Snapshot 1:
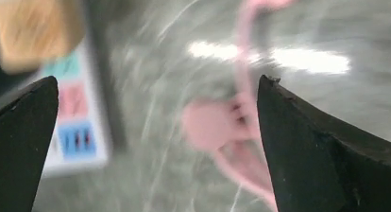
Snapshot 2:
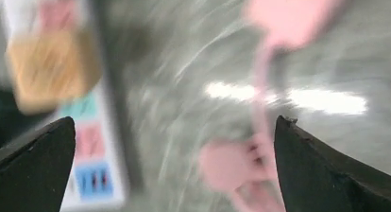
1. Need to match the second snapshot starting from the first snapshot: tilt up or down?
Up
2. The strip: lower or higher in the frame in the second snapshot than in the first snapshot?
Lower
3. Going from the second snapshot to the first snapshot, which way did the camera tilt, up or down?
Down
